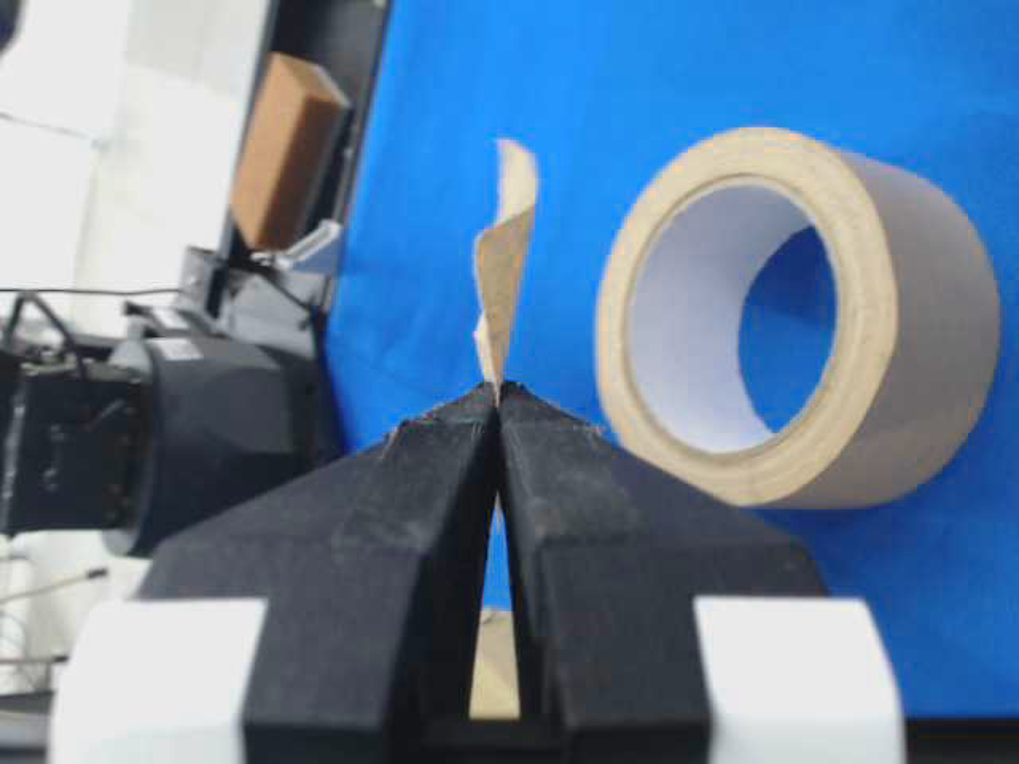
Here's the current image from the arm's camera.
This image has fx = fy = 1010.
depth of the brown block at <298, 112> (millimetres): 581
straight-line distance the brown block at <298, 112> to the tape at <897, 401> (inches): 16.8
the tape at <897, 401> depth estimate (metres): 0.245
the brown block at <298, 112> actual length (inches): 4.6
